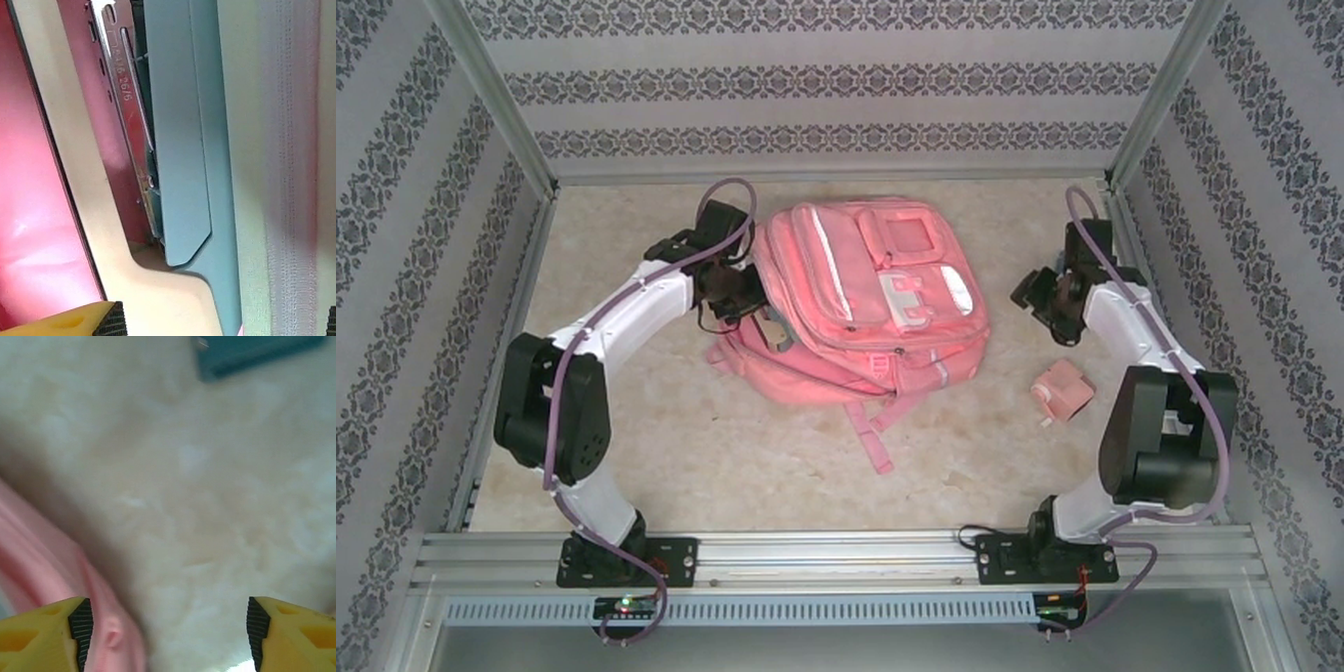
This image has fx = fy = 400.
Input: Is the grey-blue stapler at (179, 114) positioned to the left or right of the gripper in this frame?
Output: left
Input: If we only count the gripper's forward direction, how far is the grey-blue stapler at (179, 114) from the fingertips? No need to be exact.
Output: about 6 centimetres
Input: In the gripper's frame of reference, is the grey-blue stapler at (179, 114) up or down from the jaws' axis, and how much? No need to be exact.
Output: up 3 centimetres
